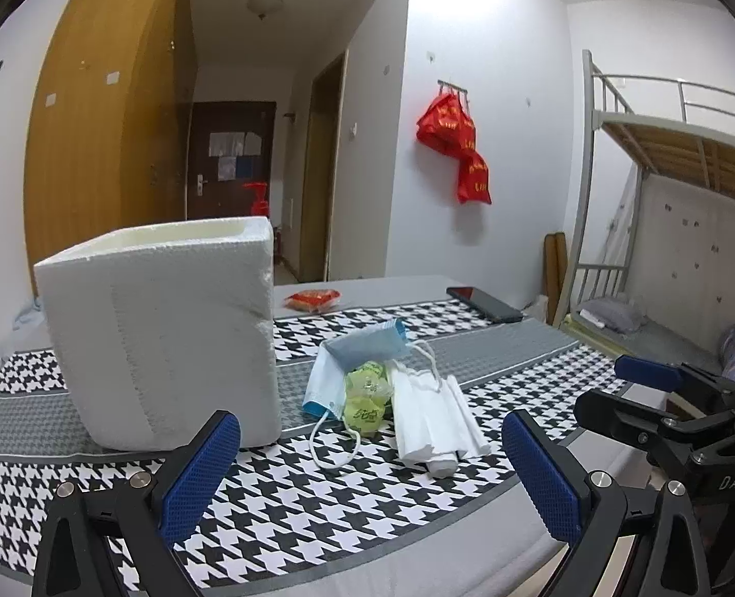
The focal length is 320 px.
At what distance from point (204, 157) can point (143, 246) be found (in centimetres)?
382.8

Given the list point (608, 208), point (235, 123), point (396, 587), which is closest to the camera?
point (396, 587)

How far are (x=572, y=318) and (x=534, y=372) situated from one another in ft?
4.097

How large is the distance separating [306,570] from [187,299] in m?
0.176

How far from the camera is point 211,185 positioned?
128.52 inches

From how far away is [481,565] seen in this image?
131 mm

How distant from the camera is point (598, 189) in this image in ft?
5.866

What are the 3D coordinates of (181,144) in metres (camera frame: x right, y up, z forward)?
(-1.909, 1.625, 2.575)

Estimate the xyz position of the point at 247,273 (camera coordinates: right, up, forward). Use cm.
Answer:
(-7.0, 1.5, 17.6)

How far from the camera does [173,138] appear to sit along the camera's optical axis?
2.090 metres

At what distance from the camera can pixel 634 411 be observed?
0.300ft

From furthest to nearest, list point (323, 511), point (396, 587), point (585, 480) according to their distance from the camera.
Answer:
point (323, 511)
point (396, 587)
point (585, 480)

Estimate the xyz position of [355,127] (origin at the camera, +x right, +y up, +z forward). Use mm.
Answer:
(-72, 1063, 1754)

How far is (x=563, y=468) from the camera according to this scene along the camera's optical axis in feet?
0.216

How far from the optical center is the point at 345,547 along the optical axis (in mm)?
148

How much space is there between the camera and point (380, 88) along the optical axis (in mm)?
1451

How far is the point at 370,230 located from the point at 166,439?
157.7 cm

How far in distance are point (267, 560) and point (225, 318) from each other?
0.497 feet

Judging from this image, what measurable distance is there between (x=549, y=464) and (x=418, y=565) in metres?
0.130

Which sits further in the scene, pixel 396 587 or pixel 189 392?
pixel 189 392

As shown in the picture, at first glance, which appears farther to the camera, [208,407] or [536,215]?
[536,215]

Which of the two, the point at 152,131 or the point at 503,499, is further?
the point at 152,131

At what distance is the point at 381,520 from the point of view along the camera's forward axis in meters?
0.169
